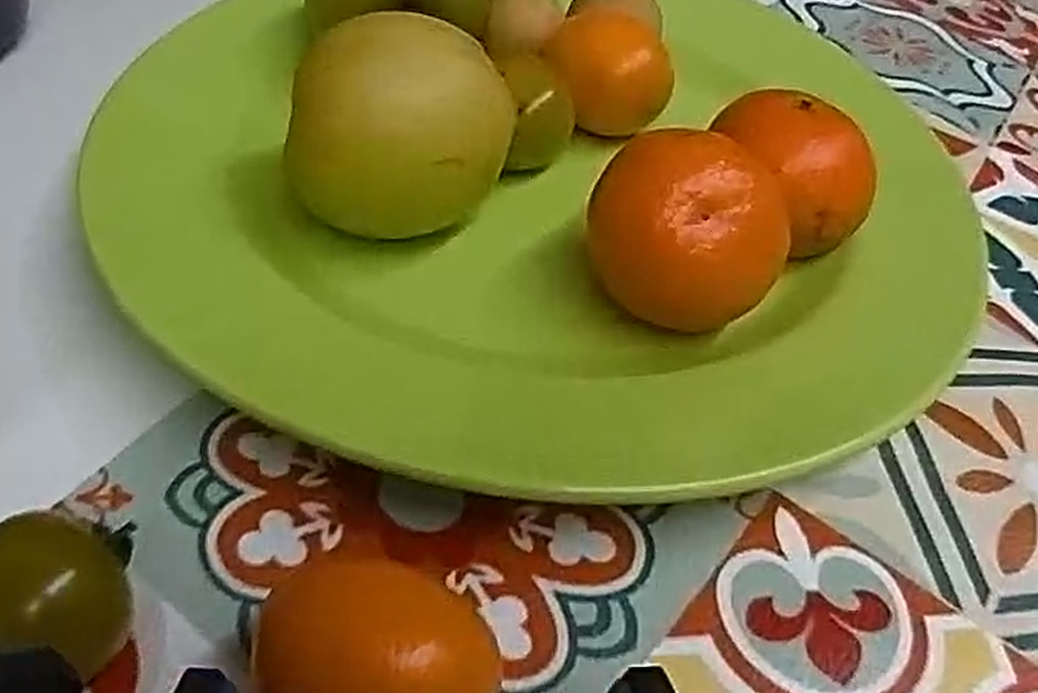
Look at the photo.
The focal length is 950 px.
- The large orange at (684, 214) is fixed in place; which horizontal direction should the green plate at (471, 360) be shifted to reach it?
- right
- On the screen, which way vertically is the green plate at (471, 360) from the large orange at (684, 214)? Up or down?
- down
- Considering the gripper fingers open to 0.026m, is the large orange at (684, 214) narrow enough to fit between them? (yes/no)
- no
